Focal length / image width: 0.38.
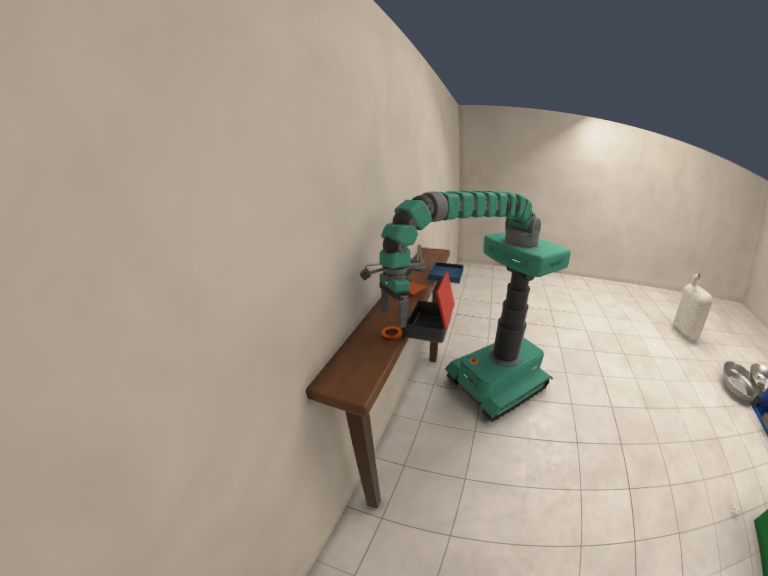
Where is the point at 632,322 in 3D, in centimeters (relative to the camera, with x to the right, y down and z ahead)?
(241.1, 33.5, 207.3)

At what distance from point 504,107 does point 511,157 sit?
0.595m

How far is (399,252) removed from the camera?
0.775m

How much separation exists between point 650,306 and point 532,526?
9.482ft

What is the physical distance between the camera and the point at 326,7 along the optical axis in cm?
48.9

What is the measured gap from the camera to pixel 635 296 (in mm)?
2508

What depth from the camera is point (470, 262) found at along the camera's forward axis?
3.572 metres

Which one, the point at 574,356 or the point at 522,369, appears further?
the point at 574,356

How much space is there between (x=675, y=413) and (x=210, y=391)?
2.415 metres

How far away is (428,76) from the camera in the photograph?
147.0cm

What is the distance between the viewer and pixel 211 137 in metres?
0.346

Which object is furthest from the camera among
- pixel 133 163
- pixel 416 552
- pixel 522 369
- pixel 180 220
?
pixel 522 369

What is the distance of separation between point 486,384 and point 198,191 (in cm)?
146.5

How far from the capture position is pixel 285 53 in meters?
0.431

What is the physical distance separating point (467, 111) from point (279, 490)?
3.576 meters

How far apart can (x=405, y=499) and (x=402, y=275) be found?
1003 mm

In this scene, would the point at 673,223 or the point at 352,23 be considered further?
the point at 673,223

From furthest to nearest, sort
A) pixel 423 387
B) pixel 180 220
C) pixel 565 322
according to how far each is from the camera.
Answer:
pixel 565 322 → pixel 423 387 → pixel 180 220

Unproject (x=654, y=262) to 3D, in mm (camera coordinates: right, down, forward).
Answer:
(3478, -328, 2566)

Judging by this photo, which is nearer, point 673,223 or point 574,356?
point 574,356

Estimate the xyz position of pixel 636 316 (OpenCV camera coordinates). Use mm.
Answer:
(2568, 290, 2151)

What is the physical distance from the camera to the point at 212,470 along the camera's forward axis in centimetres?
39.4

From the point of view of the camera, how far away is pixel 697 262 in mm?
2241
